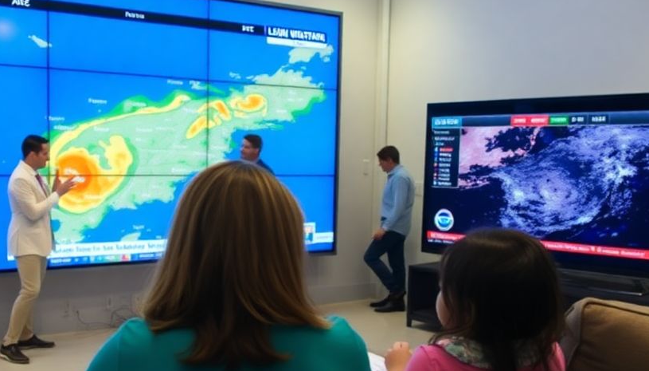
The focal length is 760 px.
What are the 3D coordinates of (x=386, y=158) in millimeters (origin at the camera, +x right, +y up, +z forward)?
(510, 222, 6330)

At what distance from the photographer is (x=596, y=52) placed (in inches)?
213

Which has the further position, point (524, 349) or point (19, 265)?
point (19, 265)

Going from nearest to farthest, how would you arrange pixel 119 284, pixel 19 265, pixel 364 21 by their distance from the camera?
1. pixel 19 265
2. pixel 119 284
3. pixel 364 21

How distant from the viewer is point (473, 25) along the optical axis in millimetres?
6231

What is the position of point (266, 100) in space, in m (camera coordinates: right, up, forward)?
(-0.47, 0.68, 6.03)

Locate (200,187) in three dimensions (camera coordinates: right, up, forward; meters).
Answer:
(-0.21, 0.00, 1.26)

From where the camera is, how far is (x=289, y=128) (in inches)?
243

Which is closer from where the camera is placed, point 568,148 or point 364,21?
point 568,148

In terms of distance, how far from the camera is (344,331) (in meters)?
1.29

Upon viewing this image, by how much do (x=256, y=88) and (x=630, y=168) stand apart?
277 cm

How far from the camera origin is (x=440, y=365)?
1.46 metres

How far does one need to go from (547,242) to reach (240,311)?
173 inches

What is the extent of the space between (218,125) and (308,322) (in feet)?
15.3

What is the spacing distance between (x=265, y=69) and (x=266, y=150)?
0.64 m

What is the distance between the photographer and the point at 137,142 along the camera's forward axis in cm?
537

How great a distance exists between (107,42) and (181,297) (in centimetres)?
437

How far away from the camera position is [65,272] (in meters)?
5.25

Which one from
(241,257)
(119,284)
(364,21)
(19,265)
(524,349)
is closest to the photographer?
(241,257)

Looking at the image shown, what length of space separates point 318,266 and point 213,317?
215 inches

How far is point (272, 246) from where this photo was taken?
1235 mm

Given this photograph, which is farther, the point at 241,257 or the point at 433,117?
the point at 433,117

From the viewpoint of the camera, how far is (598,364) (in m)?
1.47
